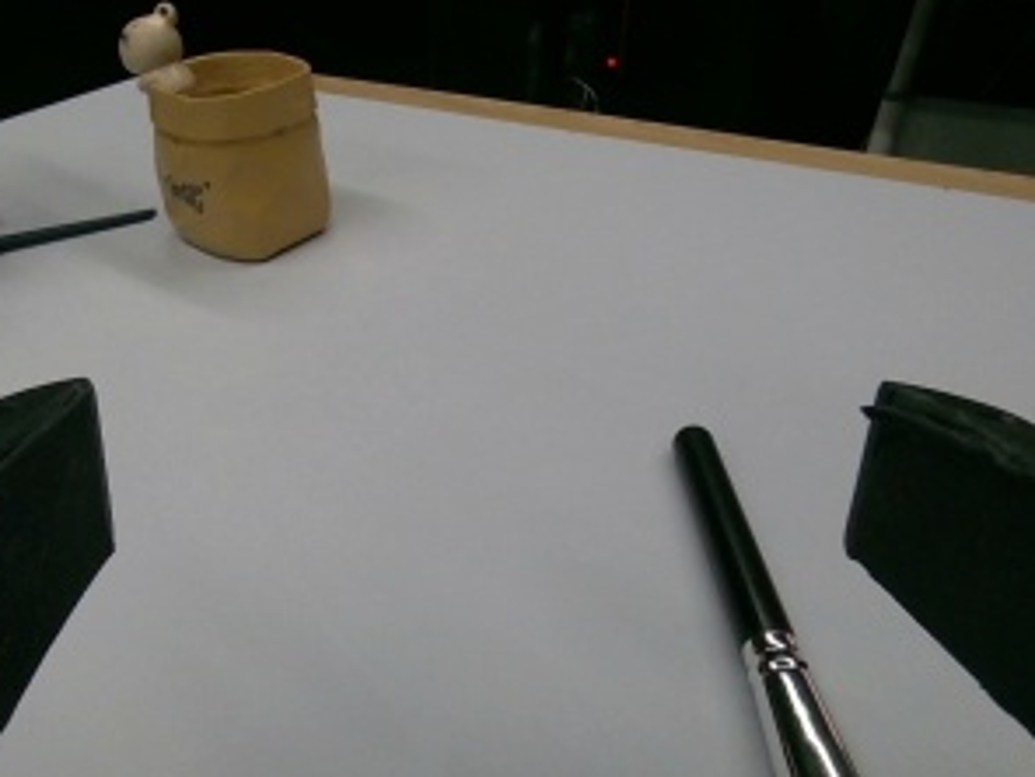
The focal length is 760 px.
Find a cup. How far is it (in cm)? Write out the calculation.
Pixel: (243, 162)
Endpoints: (159, 168), (319, 145)
Size in the image = √((319 − 159)² + (168 − 145)²) = 162 px
Real size ≈ 7.3 cm
Distance = focal length × real size ÷ size in the image = 760 × 7.3 ÷ 162 = 34.2 cm
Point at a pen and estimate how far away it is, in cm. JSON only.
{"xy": [809, 757], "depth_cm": 14.2}
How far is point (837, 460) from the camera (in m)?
0.221
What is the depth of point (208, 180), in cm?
33.2
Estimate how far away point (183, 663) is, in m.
0.183
